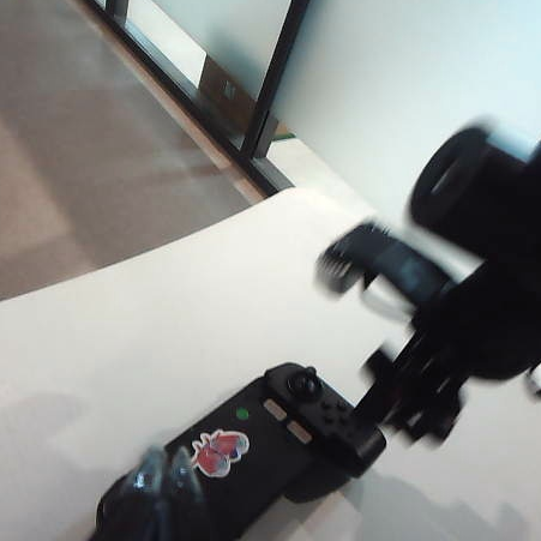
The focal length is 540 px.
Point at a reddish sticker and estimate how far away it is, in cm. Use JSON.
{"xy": [218, 450], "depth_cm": 39.4}
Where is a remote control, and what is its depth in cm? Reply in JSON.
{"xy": [286, 438], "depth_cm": 41.3}
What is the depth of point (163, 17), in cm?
235.1
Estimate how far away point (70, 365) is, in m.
0.45
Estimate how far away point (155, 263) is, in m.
0.56
